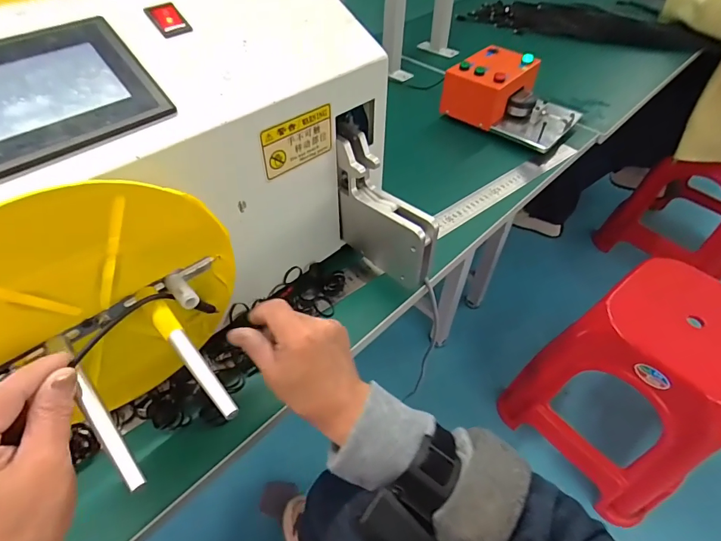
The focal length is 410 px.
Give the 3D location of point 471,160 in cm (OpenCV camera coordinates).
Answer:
(21.0, -20.9, 78.5)

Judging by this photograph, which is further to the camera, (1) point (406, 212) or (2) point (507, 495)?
(1) point (406, 212)

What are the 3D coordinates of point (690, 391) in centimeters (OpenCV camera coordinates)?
(57.1, 21.0, 71.2)

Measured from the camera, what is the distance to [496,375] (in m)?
1.409

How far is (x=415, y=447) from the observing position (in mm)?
305

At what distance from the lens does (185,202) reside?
273 mm

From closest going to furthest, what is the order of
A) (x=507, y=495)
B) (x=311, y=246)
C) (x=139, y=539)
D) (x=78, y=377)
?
(x=78, y=377) < (x=507, y=495) < (x=139, y=539) < (x=311, y=246)

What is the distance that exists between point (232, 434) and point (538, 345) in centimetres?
116.5

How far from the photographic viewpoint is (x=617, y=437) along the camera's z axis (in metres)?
1.083

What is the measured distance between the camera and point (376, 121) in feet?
1.462

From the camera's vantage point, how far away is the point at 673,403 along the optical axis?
75.7 centimetres

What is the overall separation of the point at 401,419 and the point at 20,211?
27.3cm

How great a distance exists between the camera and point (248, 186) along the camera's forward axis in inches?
14.57

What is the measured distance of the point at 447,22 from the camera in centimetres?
96.6

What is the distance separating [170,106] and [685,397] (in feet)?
2.958

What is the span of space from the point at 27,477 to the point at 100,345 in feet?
0.361

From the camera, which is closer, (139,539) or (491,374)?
(139,539)

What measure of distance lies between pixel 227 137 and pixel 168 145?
4.7 cm

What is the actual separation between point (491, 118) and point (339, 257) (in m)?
0.407

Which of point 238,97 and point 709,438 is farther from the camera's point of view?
point 709,438

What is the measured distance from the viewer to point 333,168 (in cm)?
44.1

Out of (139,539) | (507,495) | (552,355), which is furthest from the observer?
(552,355)

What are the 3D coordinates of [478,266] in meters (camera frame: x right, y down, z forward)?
(0.373, -0.014, 1.299)
